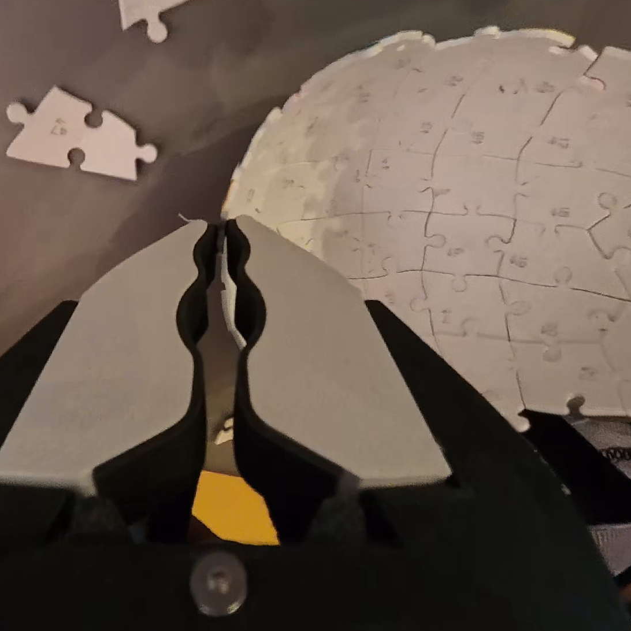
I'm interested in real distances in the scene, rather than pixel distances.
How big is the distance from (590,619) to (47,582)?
0.058 meters

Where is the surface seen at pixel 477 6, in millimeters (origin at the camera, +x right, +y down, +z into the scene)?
(56, -112, 169)

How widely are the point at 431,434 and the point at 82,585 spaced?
0.050 m

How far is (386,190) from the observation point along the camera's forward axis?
176mm

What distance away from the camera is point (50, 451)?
0.205 ft

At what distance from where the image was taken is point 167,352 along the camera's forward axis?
80mm

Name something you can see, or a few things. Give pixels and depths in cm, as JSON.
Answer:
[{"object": "half-built white puzzle ball", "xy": [507, 233], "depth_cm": 17.3}]

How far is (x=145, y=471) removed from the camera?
66 mm

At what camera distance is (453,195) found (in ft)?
0.568

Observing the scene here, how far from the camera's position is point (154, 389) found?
73mm

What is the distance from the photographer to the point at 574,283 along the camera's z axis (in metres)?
0.168

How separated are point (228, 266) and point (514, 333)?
0.344ft

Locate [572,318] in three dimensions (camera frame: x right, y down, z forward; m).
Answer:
(0.078, -0.001, 0.168)

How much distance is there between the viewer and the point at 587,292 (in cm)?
16.6

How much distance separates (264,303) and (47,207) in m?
0.098
